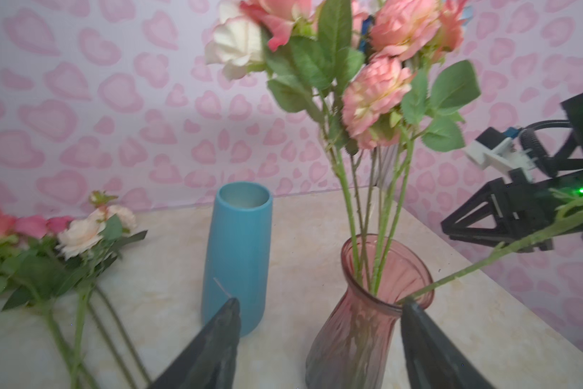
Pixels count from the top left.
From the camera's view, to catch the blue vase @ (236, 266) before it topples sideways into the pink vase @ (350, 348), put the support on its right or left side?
right

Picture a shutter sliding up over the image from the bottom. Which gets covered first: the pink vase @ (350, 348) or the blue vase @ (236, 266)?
the pink vase

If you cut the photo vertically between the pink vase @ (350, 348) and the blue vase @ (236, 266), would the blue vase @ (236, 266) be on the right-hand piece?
no

